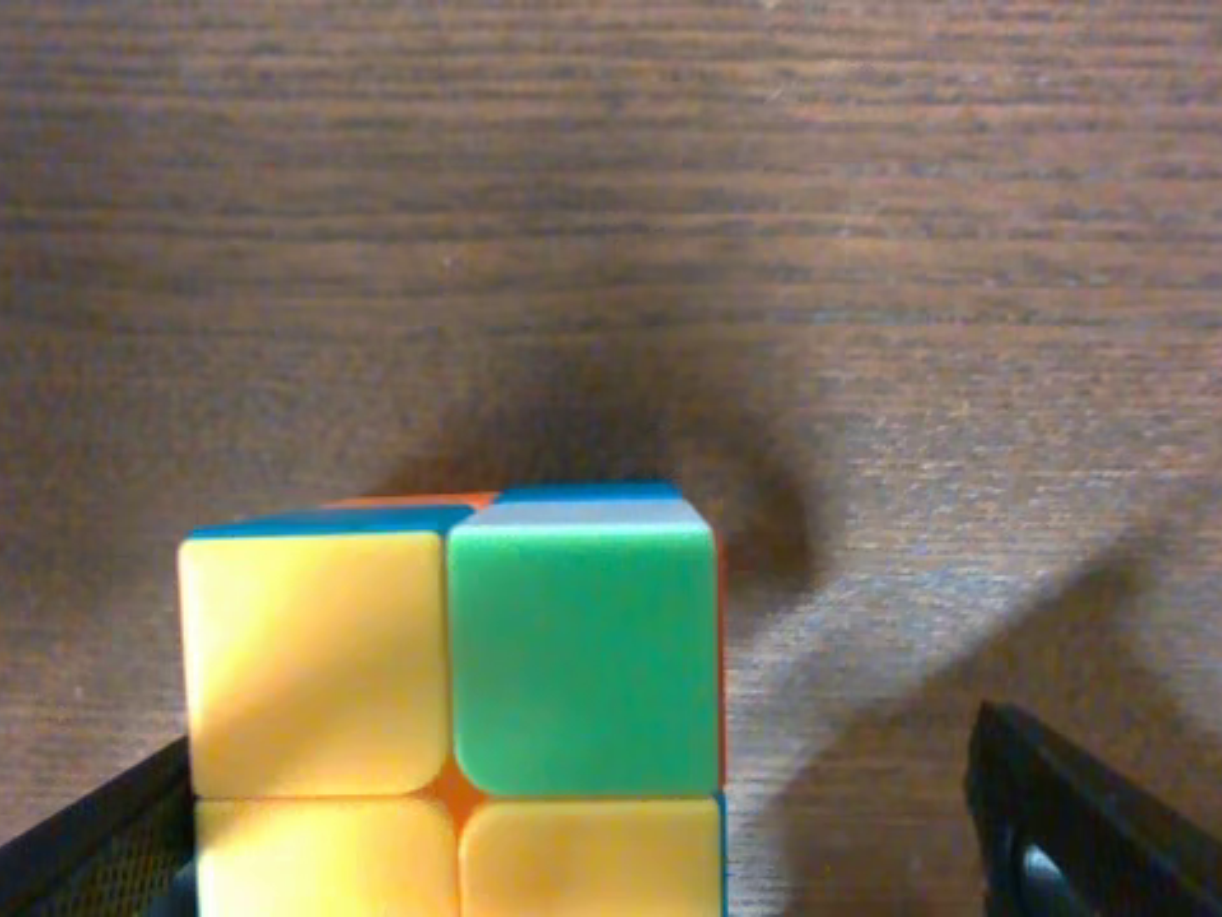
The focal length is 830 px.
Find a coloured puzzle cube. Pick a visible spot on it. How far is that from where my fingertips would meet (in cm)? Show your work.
Where the fingertips would meet: at (591, 759), depth ≈ 9.5 cm
Coloured puzzle cube: at (451, 648), depth ≈ 7.6 cm
Ahead = object depth - fingertip depth = 7.6 - 9.5 = -1.9 cm
Right of the fingertips ≈ -1.3 cm
Down from the fingertips ≈ -1.7 cm
Straight-line distance = √(ahead² + right² + down²) = √((-1.9)² + (-1.3)² + (-1.7)²) = 2.9 cm
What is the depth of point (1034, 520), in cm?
12.2
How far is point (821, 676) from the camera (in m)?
0.124
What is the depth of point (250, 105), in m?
0.123
